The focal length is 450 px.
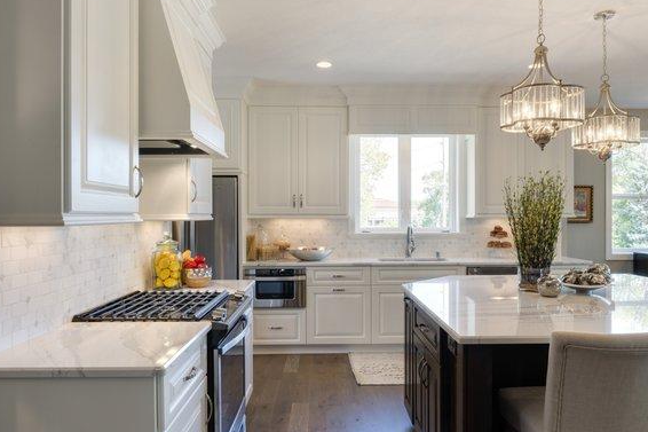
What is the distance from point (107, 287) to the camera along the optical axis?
233cm

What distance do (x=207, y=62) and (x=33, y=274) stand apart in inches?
70.0

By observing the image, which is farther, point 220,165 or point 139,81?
point 220,165

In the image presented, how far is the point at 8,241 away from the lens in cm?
162

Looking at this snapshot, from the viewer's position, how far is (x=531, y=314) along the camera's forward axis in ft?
6.60

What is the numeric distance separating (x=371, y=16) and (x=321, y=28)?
0.39m

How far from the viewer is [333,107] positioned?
467 cm

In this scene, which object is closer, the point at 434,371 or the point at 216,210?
the point at 434,371

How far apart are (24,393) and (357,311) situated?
325 cm

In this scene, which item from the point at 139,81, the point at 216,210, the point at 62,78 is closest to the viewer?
the point at 62,78

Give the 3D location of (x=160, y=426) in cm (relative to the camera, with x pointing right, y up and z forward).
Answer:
(-52, -68, 147)

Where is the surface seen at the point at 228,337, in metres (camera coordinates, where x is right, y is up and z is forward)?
(-0.45, -0.57, 2.14)

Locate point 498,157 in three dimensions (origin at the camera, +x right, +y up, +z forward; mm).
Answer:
(1840, 615, 4748)

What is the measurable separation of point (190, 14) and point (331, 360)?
3135 millimetres

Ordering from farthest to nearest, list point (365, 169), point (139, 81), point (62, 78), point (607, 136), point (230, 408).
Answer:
point (365, 169) → point (607, 136) → point (230, 408) → point (139, 81) → point (62, 78)

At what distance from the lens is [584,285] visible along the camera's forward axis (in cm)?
250

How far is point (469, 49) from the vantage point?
3554 mm

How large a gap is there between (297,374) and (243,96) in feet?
8.51

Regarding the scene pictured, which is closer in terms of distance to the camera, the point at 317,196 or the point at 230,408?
the point at 230,408

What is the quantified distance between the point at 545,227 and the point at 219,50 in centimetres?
270

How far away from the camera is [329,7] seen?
283 cm

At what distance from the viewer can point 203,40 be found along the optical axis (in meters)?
2.77

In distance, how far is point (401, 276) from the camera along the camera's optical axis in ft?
14.5
